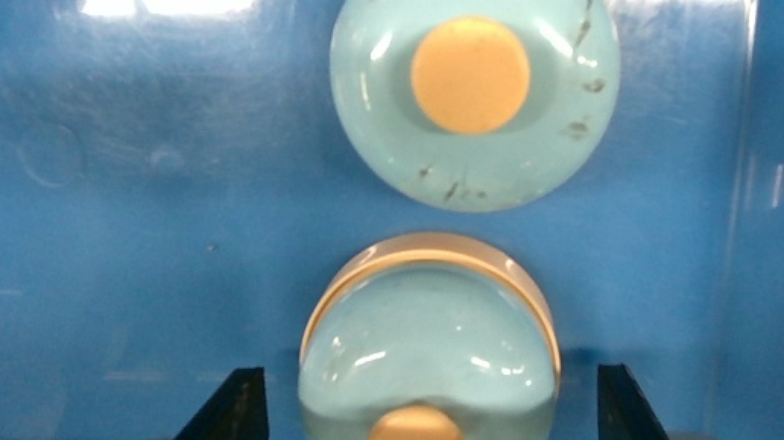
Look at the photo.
Measured from the fingertips, the blue tray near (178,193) is 84 mm away.
